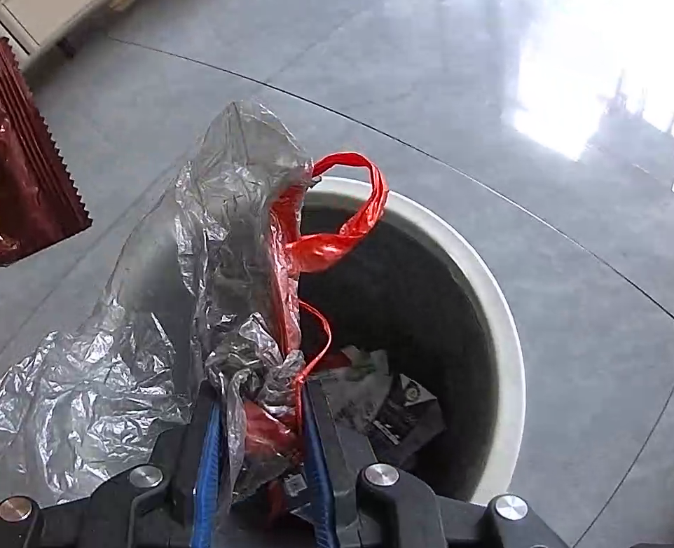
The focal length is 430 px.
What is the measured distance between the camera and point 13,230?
0.310 ft

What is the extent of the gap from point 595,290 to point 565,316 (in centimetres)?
5.4

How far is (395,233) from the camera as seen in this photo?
238mm

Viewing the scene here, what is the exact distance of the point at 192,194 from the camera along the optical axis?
0.136m

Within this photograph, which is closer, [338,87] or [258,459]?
[258,459]

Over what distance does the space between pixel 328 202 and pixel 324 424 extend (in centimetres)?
17.0

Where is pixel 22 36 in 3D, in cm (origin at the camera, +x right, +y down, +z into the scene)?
(-94.8, -78.3, 93.9)

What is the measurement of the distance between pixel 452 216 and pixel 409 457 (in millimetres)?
323

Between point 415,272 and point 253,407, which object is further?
point 415,272

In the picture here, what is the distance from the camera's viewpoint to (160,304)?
0.414ft

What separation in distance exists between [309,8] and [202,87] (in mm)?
335

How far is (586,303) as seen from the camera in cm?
43.8

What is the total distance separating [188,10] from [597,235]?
1.194 metres

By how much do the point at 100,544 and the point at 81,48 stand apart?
164.4 centimetres

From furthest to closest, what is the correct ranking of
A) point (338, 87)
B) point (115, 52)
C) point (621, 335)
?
1. point (115, 52)
2. point (338, 87)
3. point (621, 335)

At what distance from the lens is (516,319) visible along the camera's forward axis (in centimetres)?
45.0

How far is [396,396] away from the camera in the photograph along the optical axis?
0.307m

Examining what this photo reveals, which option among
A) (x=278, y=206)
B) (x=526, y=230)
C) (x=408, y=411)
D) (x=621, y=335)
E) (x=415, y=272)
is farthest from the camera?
(x=526, y=230)

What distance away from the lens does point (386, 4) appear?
815 mm

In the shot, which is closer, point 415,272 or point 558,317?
point 415,272

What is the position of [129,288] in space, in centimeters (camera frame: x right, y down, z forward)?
(-6.7, 0.4, 12.8)

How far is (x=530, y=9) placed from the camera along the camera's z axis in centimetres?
71.8

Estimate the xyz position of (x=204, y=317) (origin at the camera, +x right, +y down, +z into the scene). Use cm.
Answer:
(-3.9, 1.3, 12.4)
